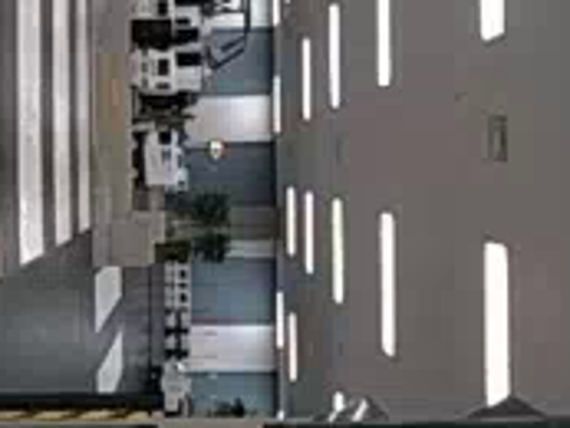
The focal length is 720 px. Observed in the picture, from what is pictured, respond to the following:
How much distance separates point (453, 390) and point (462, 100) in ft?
6.317

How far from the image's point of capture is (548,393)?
3.762 metres

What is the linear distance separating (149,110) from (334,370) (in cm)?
430.3

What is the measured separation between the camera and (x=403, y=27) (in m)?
6.038

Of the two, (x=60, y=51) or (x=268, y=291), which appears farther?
(x=268, y=291)

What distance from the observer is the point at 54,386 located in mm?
4780

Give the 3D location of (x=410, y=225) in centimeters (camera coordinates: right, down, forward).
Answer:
(96.3, 8.1, 598.9)

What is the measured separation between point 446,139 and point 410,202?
96.9 centimetres

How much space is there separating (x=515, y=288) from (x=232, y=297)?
8810 millimetres

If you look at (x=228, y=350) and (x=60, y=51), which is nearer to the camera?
(x=60, y=51)

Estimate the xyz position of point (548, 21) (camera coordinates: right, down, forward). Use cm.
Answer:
(123.6, -93.0, 360.9)

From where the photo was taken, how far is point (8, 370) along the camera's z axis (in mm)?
3646

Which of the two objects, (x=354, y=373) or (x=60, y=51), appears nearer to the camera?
(x=60, y=51)

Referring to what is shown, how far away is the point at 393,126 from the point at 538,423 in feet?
16.217

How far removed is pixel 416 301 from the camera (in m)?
5.905

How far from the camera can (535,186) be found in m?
3.807

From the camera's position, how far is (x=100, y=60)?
6.843m

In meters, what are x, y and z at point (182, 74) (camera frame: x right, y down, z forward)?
(-1.427, -1.941, 9.737)

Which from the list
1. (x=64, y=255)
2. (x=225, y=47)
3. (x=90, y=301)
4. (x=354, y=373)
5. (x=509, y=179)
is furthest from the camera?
(x=225, y=47)

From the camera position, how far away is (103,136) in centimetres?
671.6

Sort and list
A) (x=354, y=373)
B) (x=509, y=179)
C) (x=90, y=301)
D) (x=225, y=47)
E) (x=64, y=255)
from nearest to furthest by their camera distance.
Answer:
1. (x=509, y=179)
2. (x=64, y=255)
3. (x=90, y=301)
4. (x=354, y=373)
5. (x=225, y=47)

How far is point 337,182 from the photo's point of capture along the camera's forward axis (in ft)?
29.436

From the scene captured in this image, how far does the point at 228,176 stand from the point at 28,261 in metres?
8.281
